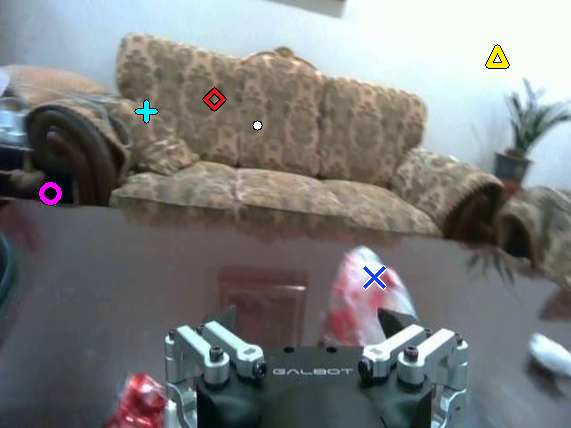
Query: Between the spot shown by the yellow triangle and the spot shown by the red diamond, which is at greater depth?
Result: the spot shown by the yellow triangle
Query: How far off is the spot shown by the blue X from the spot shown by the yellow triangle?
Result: 276 centimetres
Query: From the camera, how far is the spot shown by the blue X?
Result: 51 centimetres
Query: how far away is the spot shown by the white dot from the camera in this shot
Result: 194 centimetres
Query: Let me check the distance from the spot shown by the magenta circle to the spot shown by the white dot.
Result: 115 centimetres
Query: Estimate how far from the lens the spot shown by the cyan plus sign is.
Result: 155 centimetres
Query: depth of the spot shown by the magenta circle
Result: 133 centimetres
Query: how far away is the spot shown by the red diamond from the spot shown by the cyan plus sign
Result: 45 centimetres
